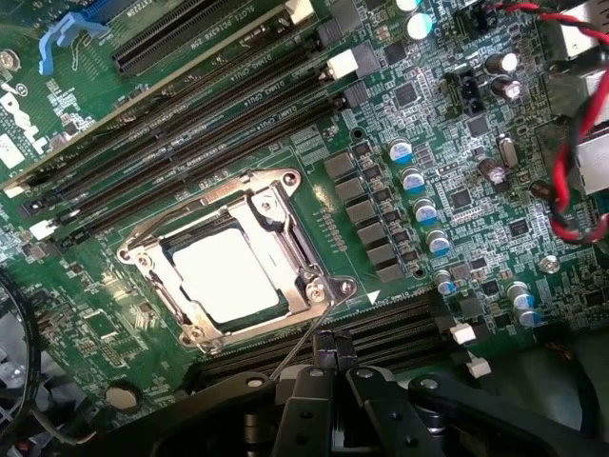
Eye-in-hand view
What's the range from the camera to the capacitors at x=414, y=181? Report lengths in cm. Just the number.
13.9
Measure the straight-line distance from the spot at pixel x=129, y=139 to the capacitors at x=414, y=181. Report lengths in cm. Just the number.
11.6
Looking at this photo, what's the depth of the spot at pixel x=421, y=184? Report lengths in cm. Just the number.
13.9
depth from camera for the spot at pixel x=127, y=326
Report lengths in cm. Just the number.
20.6
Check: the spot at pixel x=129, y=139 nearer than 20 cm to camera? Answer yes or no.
Yes.
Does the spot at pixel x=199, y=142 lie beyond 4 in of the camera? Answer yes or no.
Yes.
